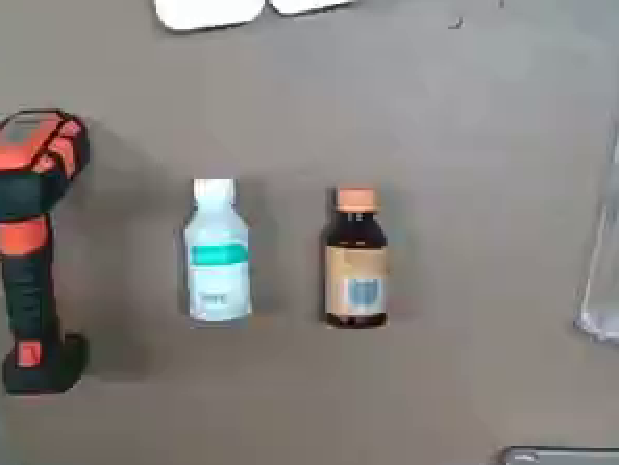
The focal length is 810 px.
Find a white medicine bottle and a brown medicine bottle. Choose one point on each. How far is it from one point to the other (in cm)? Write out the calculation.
White medicine bottle: at (217, 251), depth: about 56.1 cm
Brown medicine bottle: at (355, 259), depth: about 56.2 cm
Difference in the image plane: about 9.6 cm
Depth difference = 56.2 - 56.1 = 0.1 cm
Distance = sqrt(difference in the image plane^2 + depth difference^2) = sqrt(9.6^2 + 0.1^2) = 9.6 cm
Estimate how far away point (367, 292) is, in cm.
56.6
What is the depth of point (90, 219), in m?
0.603
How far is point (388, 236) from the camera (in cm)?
60.0
